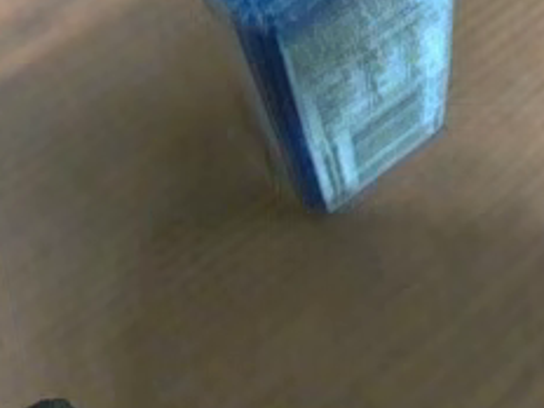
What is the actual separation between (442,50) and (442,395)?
0.070m

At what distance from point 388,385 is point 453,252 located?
0.032 metres

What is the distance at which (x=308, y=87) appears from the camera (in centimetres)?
12.0

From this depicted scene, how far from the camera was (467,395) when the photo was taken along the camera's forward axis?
15.2cm

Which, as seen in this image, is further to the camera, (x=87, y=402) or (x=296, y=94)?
(x=87, y=402)

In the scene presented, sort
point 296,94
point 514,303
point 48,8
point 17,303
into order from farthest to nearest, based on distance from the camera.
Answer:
1. point 48,8
2. point 17,303
3. point 514,303
4. point 296,94

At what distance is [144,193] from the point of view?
0.598 feet

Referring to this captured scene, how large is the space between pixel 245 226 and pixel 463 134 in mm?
54

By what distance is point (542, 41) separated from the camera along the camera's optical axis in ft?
0.588

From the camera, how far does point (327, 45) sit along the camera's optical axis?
0.113m

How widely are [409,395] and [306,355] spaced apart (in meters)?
0.023

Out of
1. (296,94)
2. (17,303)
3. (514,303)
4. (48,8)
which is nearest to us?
(296,94)

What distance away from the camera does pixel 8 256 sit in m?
0.182

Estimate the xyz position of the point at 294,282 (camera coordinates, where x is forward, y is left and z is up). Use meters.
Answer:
(0.168, -0.006, -0.017)

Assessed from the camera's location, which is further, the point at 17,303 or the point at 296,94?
the point at 17,303

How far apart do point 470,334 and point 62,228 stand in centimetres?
9.3

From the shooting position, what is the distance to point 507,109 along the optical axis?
17.4cm

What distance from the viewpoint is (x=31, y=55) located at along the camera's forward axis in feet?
0.660

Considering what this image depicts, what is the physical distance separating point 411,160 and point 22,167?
0.089 m

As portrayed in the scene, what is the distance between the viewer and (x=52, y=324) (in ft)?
0.573

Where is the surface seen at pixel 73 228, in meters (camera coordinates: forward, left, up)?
(0.182, 0.042, -0.005)

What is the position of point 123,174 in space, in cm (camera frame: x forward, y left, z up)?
(18.5, 3.2, 0.7)
